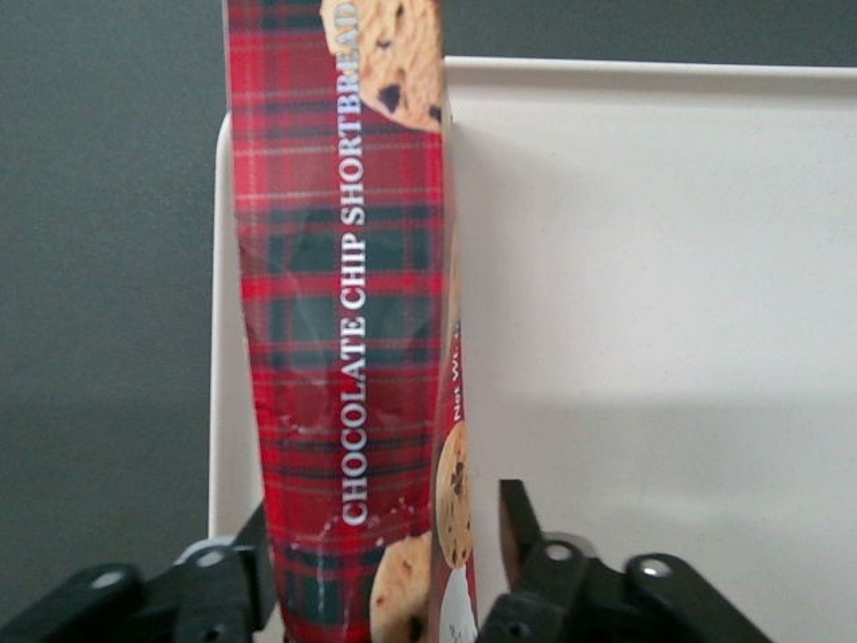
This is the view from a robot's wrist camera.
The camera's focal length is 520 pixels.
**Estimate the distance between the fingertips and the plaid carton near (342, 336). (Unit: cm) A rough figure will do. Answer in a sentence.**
The gap from the gripper tips to the plaid carton near (342, 336) is around 10 centimeters.

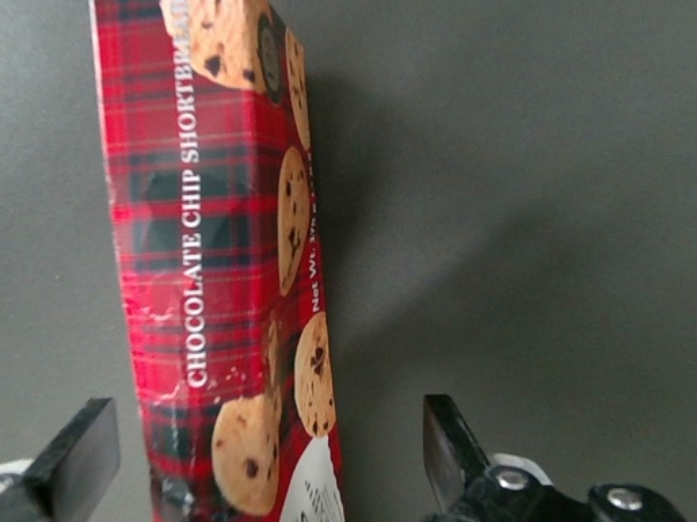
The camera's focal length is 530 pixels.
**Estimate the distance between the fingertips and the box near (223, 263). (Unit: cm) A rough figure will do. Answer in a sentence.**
The gap from the gripper tips to the box near (223, 263) is around 6 centimeters.

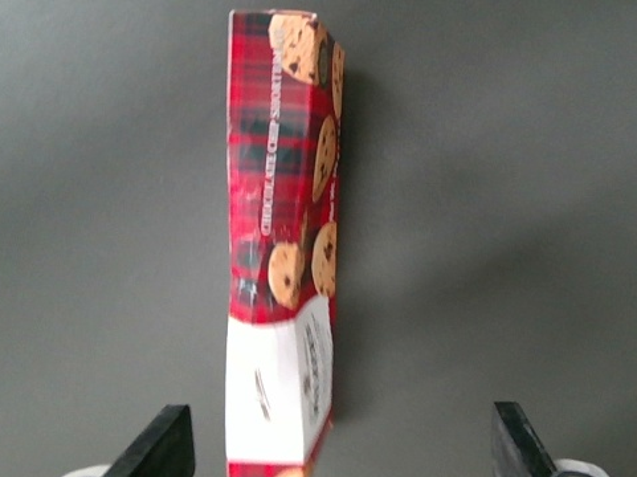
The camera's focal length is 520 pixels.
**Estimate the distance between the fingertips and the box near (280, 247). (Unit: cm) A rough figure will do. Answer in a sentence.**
The gap from the gripper tips to the box near (280, 247) is around 10 centimeters.

